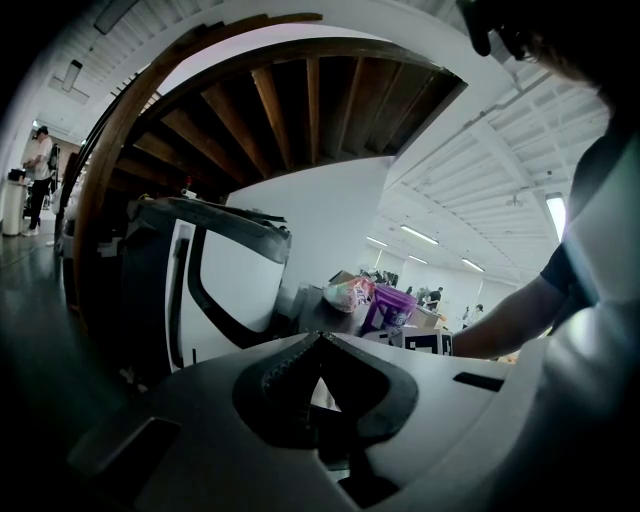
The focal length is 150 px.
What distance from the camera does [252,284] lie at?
47.7 centimetres

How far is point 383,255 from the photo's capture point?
492.2cm

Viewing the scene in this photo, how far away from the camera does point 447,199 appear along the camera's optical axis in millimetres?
2026

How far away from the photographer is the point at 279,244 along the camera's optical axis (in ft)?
1.806

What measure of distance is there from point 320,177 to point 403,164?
1032 millimetres

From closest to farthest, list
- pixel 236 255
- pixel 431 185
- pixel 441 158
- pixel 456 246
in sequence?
pixel 236 255 → pixel 441 158 → pixel 431 185 → pixel 456 246

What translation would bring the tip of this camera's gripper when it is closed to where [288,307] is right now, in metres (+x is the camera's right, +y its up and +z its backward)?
(-0.376, -0.568, -1.702)

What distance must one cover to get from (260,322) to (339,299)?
1.061 ft

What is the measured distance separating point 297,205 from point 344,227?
0.599 meters

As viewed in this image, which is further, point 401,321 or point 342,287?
point 342,287

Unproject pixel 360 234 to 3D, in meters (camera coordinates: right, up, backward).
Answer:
(0.505, 0.276, -1.763)

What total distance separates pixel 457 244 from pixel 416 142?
367.1 centimetres

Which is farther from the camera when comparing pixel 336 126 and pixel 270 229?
pixel 336 126

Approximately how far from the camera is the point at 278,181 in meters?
1.626

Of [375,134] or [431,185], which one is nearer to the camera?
[375,134]

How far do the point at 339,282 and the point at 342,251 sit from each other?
56.9cm

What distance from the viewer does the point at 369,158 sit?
1627mm

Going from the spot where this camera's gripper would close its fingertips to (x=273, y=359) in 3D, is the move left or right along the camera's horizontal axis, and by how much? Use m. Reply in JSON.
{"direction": "left", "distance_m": 0.029}

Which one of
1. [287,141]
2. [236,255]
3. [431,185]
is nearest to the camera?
[236,255]

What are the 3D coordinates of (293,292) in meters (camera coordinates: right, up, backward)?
(-0.298, -0.423, -1.794)

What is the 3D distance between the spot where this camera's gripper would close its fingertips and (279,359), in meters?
0.053

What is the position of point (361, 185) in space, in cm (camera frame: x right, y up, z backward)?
(52.0, 86.7, -168.3)

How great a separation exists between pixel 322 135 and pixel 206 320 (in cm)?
165.7

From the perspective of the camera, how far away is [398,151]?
1.499m

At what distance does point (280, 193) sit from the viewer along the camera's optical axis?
164.7 cm

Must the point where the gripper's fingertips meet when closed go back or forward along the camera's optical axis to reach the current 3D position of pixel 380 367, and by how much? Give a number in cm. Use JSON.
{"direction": "back", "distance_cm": 5.4}

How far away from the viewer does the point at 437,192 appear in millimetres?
2004
